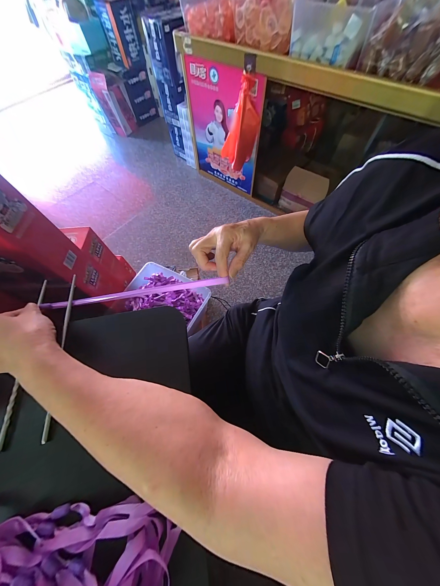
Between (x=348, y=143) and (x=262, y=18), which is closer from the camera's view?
(x=262, y=18)

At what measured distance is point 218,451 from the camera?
0.170 metres

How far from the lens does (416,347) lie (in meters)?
0.148

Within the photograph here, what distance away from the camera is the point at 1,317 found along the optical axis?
22.3cm

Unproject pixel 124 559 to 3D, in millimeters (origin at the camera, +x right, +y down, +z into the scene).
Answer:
(-81, 226, 159)

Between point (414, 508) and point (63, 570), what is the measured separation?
0.969 feet

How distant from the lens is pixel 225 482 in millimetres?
151

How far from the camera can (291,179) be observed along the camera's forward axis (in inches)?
48.63

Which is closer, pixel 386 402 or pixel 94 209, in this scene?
pixel 386 402

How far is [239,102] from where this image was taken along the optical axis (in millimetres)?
991

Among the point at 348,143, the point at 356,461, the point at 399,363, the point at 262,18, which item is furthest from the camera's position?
the point at 348,143

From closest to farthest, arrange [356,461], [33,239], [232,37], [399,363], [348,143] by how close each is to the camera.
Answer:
[399,363] < [356,461] < [33,239] < [232,37] < [348,143]

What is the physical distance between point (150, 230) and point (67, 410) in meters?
1.384

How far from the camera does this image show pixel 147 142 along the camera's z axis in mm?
2051

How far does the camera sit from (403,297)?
15.0 centimetres

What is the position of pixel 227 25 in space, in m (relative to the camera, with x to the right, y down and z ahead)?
(0.037, -1.351, 0.946)

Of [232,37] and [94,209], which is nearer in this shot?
[232,37]

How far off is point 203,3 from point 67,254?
1429 millimetres

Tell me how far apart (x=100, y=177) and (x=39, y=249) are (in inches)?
73.22

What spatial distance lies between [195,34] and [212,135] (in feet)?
1.389

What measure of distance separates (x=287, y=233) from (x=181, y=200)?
4.628 feet

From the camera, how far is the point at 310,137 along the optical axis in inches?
65.48

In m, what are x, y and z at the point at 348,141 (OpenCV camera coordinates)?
(1.019, -1.198, 1.480)
